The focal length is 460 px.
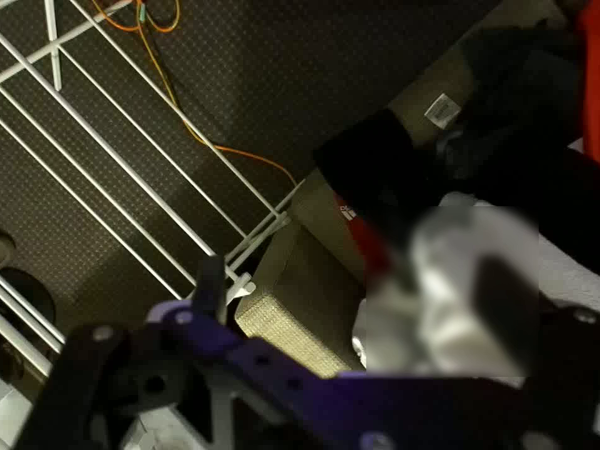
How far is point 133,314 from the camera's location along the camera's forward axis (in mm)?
1558

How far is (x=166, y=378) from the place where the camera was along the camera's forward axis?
0.112m

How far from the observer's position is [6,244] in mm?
1494

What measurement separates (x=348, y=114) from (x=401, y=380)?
1.213 m

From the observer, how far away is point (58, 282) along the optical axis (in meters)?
1.550

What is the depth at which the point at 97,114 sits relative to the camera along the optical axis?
4.409 ft

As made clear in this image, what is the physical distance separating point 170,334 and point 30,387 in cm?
188.4

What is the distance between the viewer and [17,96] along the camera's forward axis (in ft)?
4.401

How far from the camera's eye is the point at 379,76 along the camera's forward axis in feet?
3.980

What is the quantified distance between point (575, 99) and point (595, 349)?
1.981ft

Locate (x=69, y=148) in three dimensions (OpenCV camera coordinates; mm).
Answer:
(-723, -241, 1391)

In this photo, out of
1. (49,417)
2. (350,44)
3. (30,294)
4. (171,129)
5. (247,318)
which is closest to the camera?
(49,417)

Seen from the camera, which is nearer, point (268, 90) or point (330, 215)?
point (330, 215)

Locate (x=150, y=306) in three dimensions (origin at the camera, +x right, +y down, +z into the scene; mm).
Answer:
(-513, 281, 1542)

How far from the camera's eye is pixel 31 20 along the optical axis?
1.282 metres

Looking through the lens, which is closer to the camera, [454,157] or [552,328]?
[552,328]

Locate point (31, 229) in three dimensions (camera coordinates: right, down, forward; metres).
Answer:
(-0.910, 0.016, 1.493)

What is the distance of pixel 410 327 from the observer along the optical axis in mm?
750

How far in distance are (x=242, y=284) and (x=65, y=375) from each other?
61.1 cm

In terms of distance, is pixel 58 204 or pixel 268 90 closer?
pixel 268 90

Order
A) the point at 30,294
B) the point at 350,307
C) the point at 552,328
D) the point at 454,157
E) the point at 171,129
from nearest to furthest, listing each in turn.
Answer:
1. the point at 552,328
2. the point at 454,157
3. the point at 350,307
4. the point at 171,129
5. the point at 30,294

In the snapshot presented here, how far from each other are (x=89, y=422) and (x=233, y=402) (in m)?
0.028

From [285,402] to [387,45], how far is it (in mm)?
1226
